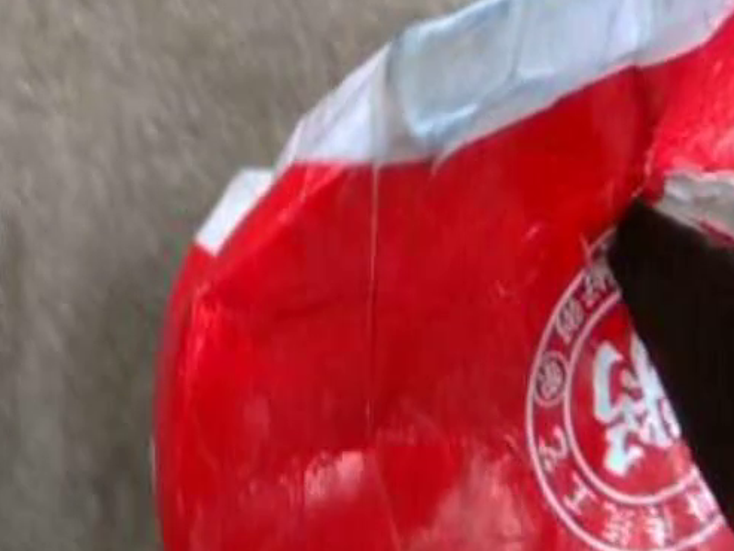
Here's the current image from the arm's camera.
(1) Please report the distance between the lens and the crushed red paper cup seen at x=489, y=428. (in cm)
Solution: Estimated at 12.3 centimetres.
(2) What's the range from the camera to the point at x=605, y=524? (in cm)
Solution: Its depth is about 12.9 centimetres.
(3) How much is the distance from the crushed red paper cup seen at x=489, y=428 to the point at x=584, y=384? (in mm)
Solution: Roughly 16 millimetres in a straight line.
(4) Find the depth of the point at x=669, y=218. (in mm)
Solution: Its depth is about 117 millimetres.
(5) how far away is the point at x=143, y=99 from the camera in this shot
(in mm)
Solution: Maybe 146 millimetres.
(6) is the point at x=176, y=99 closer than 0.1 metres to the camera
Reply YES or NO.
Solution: NO
